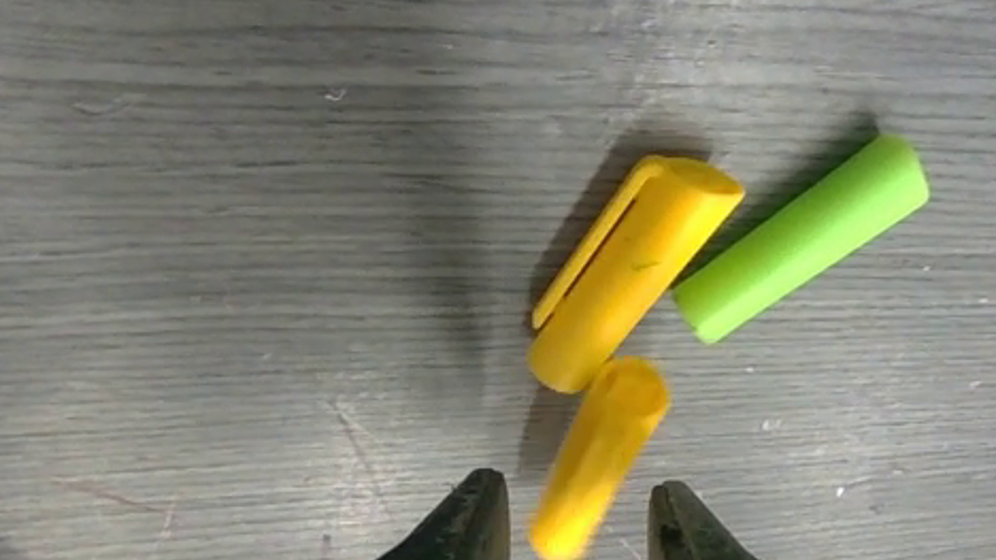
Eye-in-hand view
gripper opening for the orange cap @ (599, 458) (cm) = 1.2
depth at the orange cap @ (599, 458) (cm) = 15.0
